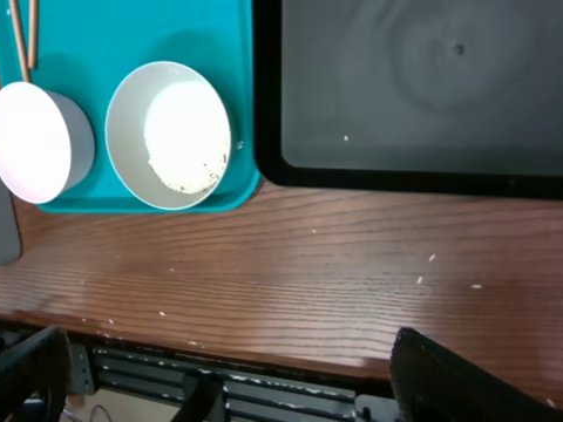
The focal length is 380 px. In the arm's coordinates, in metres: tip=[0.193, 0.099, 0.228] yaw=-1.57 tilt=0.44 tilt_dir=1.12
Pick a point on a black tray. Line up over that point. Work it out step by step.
Black tray: at (549, 170)
Spot straight below the gripper: (343, 191)
Offset right in the picture: about 0.129 m
Offset up in the picture: about 0.024 m
Picture right, in the arm's axes = (cos(yaw), sin(yaw)) = (cos(-1.57), sin(-1.57)) = (0.001, -1.000)
Picture up, in the arm's axes = (-sin(yaw), cos(yaw)) = (1.000, 0.001)
Move = offset right * picture right + offset up * picture up = 0.129 * (0.001, -1.000) + 0.024 * (1.000, 0.001) = (0.024, -0.129) m
New position = tip + move = (0.193, 0.099) + (0.024, -0.129) = (0.217, -0.030) m
Length of the move = sqrt(0.024^2 + (-0.129)^2) = 0.131 m
Already lined up (within 0.02 m)? 0.131 >= 0.02, so no
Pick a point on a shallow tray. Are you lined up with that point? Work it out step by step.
Shallow tray: at (103, 36)
Spot straight below the gripper: (343, 191)
Offset right in the picture: about -0.236 m
Offset up in the picture: about 0.131 m
Picture right, in the arm's axes = (cos(yaw), sin(yaw)) = (cos(-1.57), sin(-1.57)) = (0.001, -1.000)
Picture up, in the arm's axes = (-sin(yaw), cos(yaw)) = (1.000, 0.001)
Move = offset right * picture right + offset up * picture up = -0.236 * (0.001, -1.000) + 0.131 * (1.000, 0.001) = (0.131, 0.236) m
New position = tip + move = (0.193, 0.099) + (0.131, 0.236) = (0.324, 0.335) m
Length of the move = sqrt(0.131^2 + 0.236^2) = 0.270 m
Lined up (within 0.02 m)? 0.270 >= 0.02, so no
